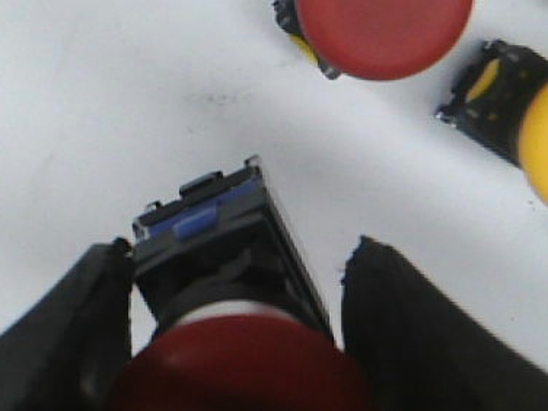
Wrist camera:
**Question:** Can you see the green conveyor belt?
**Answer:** No.

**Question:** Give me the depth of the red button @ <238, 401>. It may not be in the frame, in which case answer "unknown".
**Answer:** 3.7in.

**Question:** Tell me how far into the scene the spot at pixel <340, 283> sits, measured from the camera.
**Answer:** 9.9in.

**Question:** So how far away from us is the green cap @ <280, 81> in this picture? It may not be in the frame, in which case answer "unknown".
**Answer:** unknown

